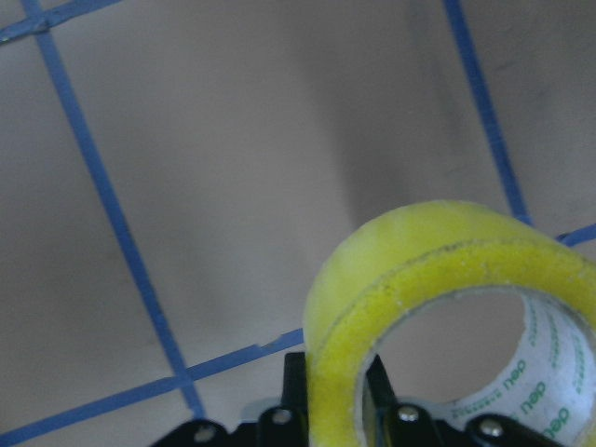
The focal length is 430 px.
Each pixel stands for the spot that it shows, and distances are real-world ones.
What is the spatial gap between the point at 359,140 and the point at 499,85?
0.092 m

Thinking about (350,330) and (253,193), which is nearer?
(350,330)

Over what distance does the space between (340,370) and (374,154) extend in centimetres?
16.8

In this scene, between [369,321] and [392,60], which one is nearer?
[369,321]

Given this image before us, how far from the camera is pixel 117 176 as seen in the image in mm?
267

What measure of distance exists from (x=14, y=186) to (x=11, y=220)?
21 mm

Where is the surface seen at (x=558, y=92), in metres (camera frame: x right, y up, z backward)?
(0.161, 0.082, -0.267)

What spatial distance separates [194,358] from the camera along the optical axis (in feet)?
0.926

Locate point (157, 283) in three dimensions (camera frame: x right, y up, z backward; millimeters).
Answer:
(-90, -37, -275)

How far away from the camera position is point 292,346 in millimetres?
282

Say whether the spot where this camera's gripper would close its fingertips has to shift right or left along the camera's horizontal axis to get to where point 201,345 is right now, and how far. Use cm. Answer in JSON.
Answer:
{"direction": "left", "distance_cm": 7.6}

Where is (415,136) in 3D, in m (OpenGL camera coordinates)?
(0.072, 0.055, -0.269)

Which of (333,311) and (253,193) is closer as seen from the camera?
(333,311)

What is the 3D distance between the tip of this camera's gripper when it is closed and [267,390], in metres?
0.139

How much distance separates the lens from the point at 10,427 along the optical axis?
0.284 m

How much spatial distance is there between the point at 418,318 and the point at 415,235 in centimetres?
16.7

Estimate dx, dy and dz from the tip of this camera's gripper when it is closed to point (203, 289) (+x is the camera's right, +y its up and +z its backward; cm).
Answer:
(-7.3, 1.7, -11.6)

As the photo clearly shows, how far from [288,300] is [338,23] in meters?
0.174

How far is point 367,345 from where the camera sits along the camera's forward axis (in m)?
0.127

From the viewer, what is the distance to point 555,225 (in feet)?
0.908

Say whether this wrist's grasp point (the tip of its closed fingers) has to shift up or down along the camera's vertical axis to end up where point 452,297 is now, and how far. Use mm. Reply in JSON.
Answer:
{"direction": "up", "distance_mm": 37}

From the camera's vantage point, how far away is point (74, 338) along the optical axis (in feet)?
0.912

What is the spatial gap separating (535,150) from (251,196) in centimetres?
18.1

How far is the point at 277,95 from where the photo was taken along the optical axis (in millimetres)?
264

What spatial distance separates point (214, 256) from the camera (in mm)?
275
